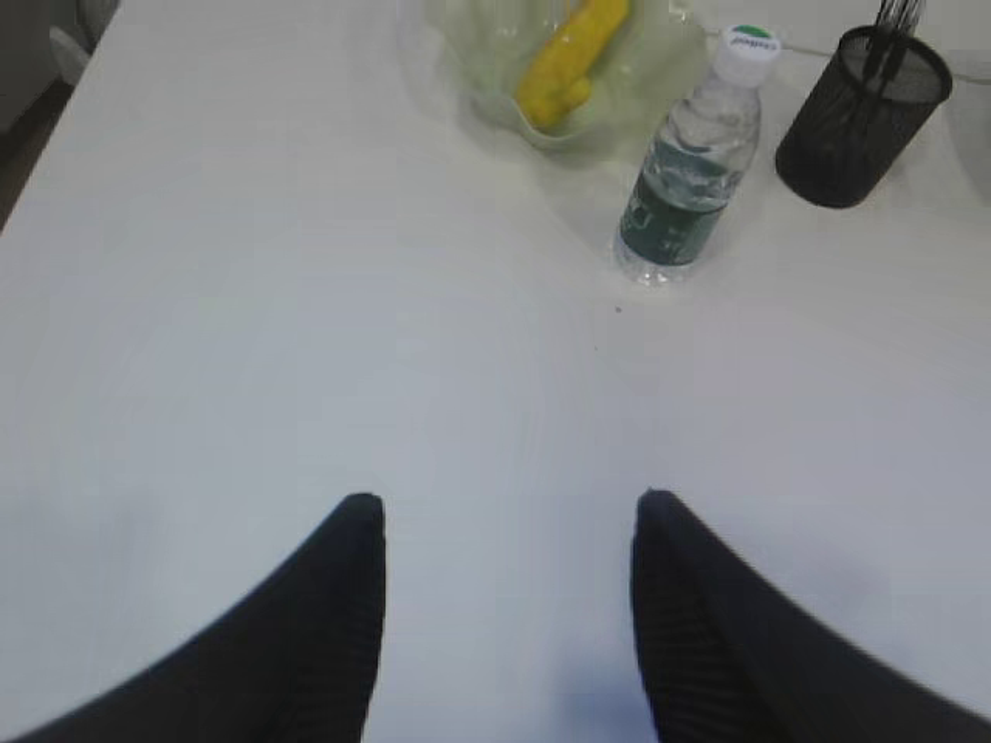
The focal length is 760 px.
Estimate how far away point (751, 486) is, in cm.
46.1
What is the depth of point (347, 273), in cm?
50.3
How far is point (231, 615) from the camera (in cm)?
8.4
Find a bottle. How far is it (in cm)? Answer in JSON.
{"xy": [703, 147], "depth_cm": 43.1}
